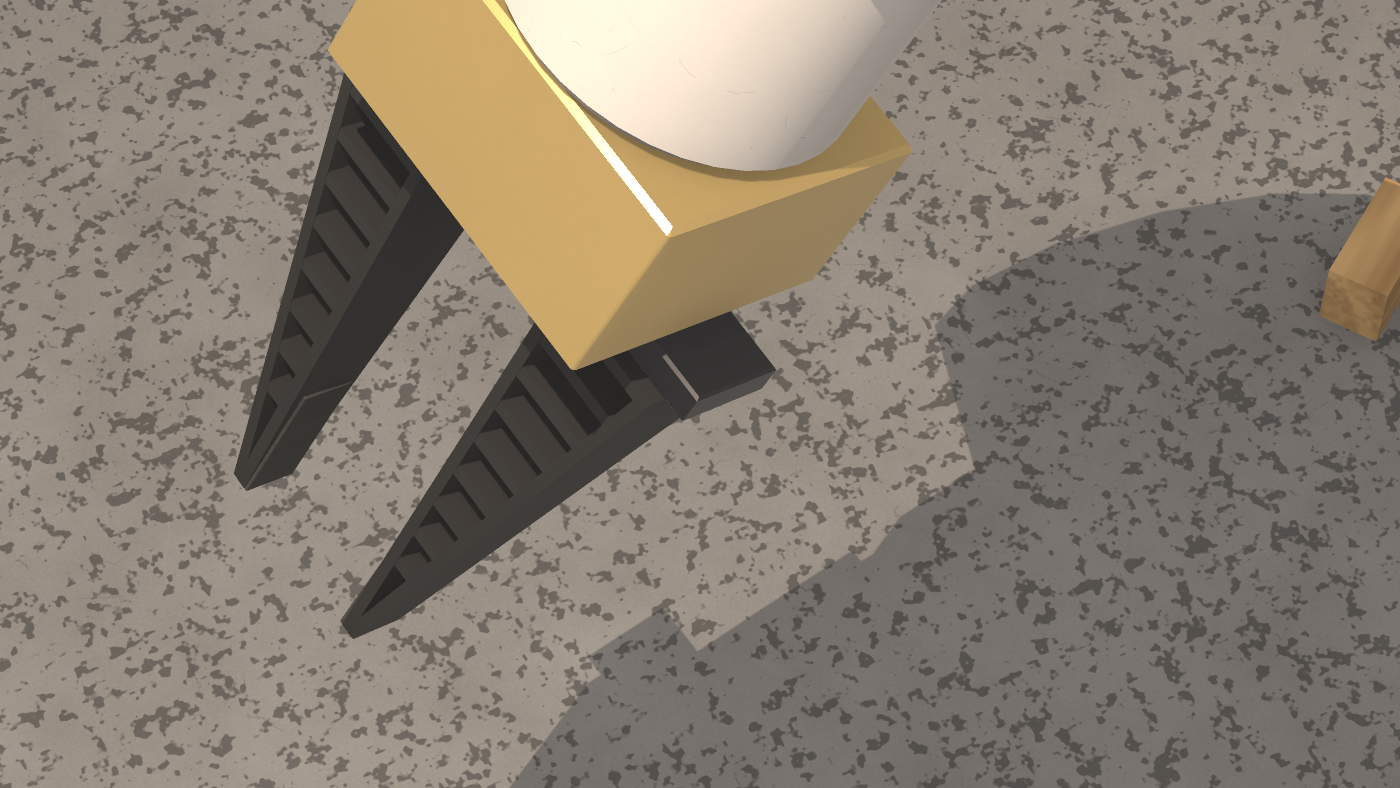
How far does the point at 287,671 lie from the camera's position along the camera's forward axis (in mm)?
1011

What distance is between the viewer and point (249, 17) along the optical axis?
1.146m

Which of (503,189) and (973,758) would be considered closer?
(503,189)

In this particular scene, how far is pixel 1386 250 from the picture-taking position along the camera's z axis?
1058 millimetres

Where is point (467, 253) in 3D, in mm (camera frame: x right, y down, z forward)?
(-71, -43, 1092)

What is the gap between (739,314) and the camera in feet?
3.536

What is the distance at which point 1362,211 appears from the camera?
109.6 cm

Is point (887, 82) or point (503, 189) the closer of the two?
point (503, 189)

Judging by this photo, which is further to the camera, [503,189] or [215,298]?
[215,298]

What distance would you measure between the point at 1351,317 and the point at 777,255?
0.550 m

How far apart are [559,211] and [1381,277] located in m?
0.575

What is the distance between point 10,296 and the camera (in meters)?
1.086

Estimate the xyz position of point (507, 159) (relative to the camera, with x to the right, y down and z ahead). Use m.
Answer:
(-0.029, -0.035, 0.527)

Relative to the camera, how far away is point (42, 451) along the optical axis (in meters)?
1.054

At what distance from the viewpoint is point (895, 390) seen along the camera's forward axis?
3.483ft

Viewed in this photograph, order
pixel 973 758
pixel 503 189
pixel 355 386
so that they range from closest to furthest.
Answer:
pixel 503 189, pixel 973 758, pixel 355 386

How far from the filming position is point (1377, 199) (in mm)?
1069

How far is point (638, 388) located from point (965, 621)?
484 millimetres

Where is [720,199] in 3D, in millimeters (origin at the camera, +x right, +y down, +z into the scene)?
(3, -28, 518)

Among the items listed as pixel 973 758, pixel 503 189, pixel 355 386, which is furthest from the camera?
pixel 355 386

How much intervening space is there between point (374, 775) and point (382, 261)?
1.407 ft

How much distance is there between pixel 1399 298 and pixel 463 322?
0.283m

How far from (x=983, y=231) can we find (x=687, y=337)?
0.554m
